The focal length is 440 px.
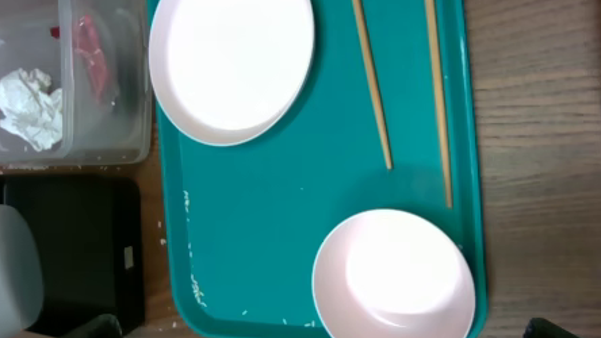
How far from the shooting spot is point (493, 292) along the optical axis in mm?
323

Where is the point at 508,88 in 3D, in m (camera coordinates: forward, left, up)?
(0.315, -0.152, 0.059)

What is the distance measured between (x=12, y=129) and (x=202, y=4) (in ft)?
0.981

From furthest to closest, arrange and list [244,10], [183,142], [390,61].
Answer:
1. [183,142]
2. [244,10]
3. [390,61]

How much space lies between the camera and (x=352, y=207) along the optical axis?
372 mm

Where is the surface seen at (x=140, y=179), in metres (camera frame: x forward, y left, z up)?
(0.489, 0.175, -0.011)

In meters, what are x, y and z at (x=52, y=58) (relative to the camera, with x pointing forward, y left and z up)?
(0.545, 0.299, 0.133)

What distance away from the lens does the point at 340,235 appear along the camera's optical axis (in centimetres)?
33.2

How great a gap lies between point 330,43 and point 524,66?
0.154 metres

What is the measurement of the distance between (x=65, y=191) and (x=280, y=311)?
0.306 metres

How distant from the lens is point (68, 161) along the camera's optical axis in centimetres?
46.0

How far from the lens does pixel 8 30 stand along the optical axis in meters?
0.576

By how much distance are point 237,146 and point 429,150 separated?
7.18 inches

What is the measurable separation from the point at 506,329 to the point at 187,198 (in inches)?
12.47

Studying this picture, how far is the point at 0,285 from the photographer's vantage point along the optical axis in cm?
30.9

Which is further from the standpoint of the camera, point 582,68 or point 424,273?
point 424,273

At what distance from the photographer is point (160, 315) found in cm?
48.0

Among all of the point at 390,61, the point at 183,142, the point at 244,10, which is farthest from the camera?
the point at 183,142

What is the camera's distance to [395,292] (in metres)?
0.348

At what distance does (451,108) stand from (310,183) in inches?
5.29

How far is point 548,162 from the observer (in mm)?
304

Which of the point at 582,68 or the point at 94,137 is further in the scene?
the point at 94,137

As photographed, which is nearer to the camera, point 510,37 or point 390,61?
point 510,37
